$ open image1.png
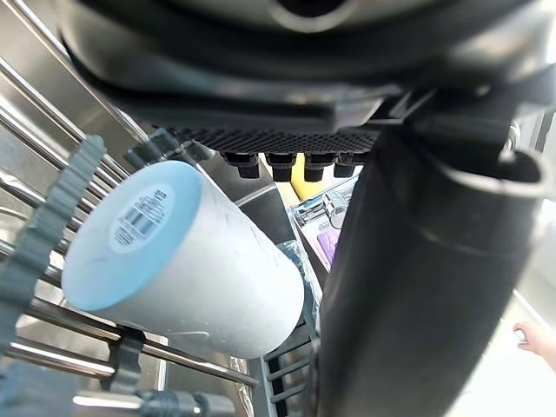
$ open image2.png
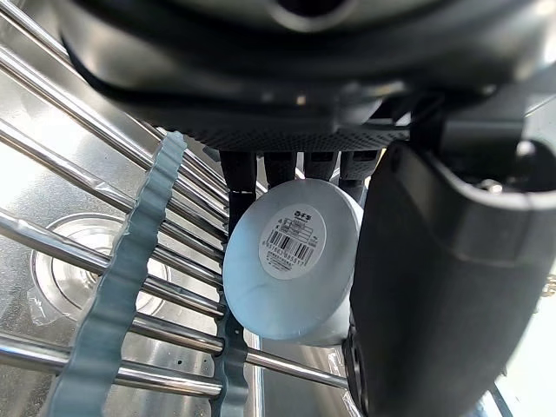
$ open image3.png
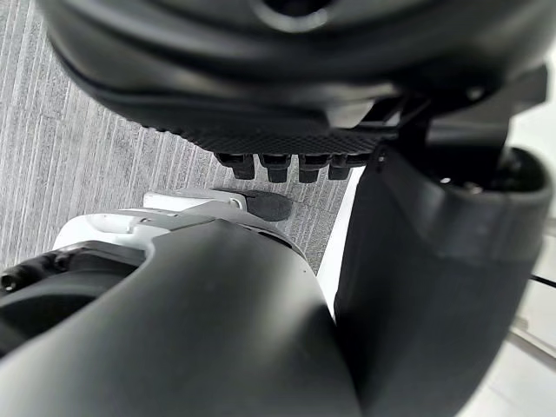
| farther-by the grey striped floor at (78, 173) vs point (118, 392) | 55 cm |
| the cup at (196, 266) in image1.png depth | 11 cm |
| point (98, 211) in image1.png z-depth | 13 cm |
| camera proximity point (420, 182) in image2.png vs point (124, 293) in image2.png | point (420, 182) in image2.png |
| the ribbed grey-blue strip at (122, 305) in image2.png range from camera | 9 cm |
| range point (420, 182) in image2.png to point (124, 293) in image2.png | 10 cm |
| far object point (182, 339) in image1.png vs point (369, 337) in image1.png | point (182, 339) in image1.png |
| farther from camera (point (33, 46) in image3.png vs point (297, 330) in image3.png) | point (33, 46) in image3.png |
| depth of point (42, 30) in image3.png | 52 cm |
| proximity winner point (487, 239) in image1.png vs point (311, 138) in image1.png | point (487, 239) in image1.png |
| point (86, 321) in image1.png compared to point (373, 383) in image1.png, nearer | point (373, 383) in image1.png |
